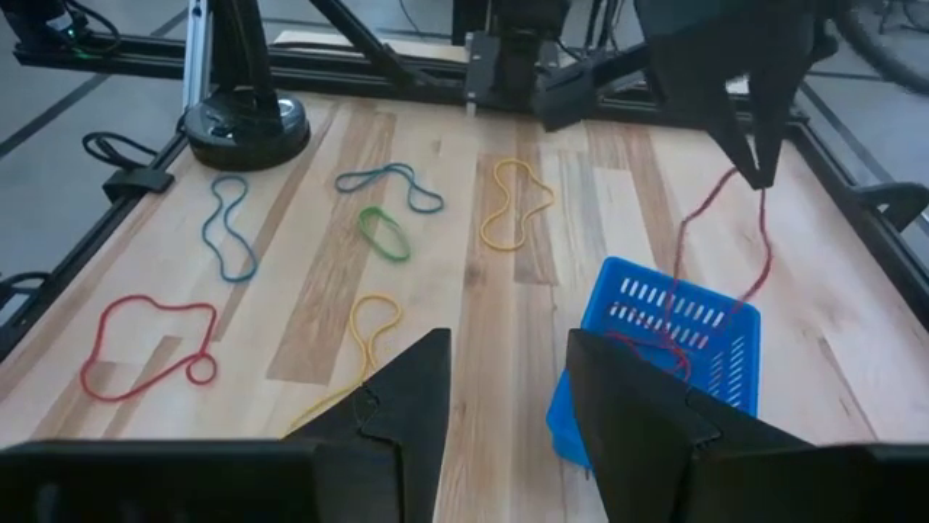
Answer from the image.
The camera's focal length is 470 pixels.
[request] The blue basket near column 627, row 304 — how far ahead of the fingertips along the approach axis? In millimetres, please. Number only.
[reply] 242
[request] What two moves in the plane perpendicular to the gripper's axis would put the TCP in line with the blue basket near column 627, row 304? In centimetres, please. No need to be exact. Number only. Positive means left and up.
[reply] [-12, -10]
